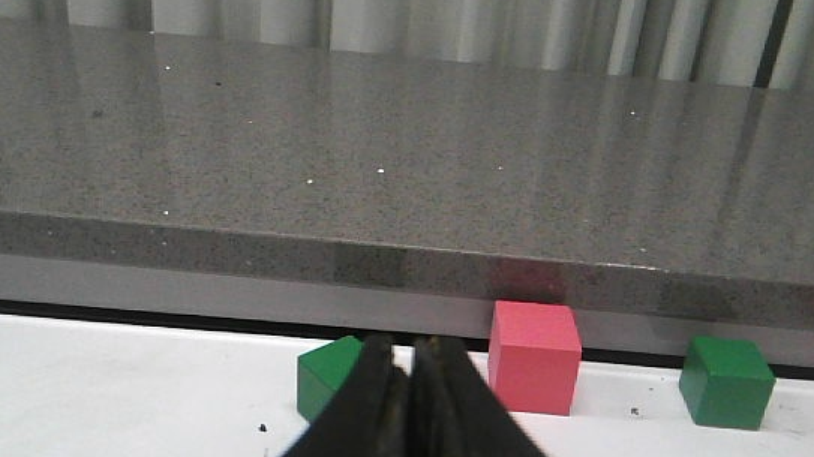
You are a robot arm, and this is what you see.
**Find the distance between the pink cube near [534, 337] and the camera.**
53.7 centimeters

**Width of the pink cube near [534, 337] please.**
6.5 centimeters

